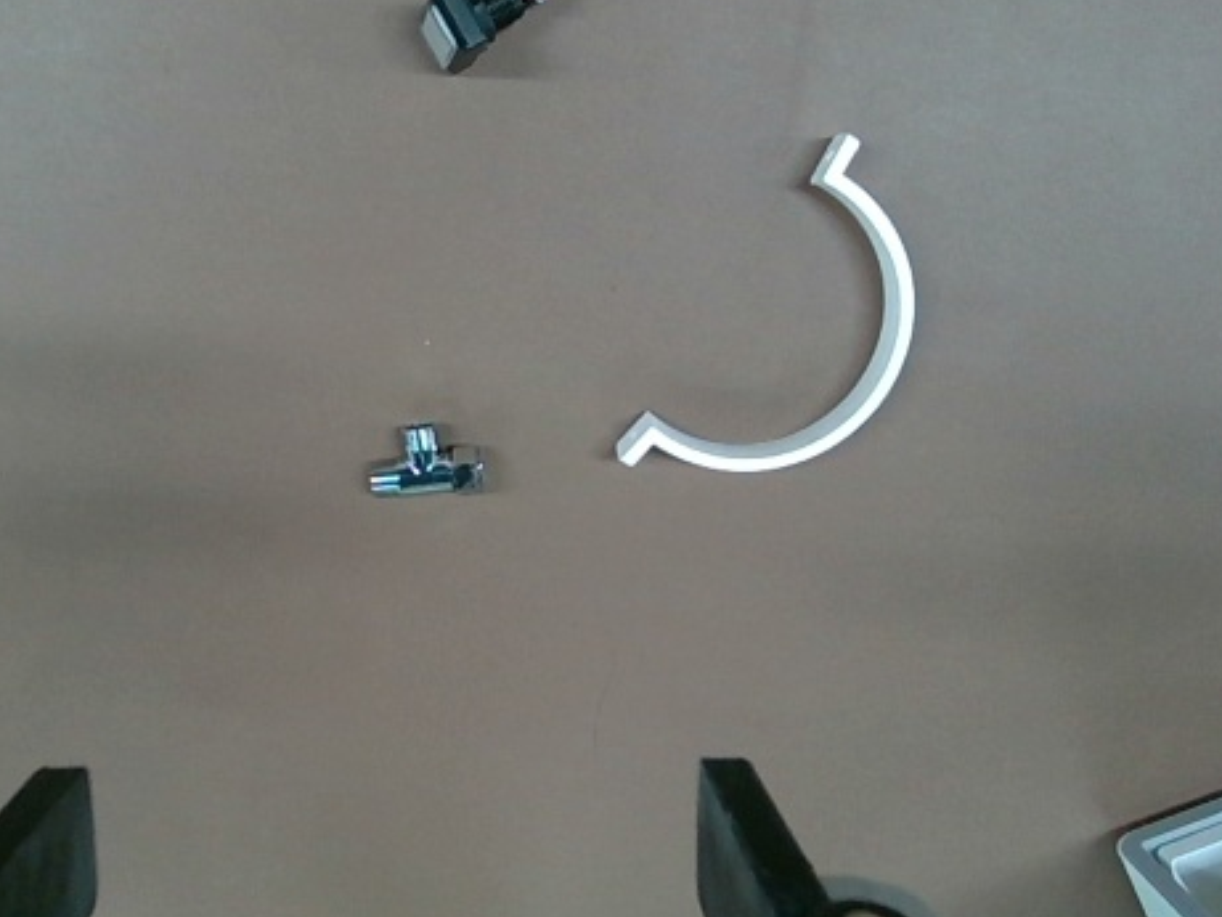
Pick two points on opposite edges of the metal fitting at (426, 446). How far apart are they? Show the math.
Physical size ≈ 3.6 cm
Edge pixels: (426, 422), (426, 491)
Apparent size = 491 − 422 = 69 px
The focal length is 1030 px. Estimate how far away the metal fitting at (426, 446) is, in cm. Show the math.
Distance = focal length × physical size ÷ apparent size = 1030 × 3.6 ÷ 69 = 53.7 cm
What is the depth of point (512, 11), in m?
0.485
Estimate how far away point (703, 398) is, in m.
0.536
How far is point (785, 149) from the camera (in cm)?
50.8
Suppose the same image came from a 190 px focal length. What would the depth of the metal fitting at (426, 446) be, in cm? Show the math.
Distance = focal length × physical size ÷ apparent size = 190 × 3.6 ÷ 69 = 9.9 cm
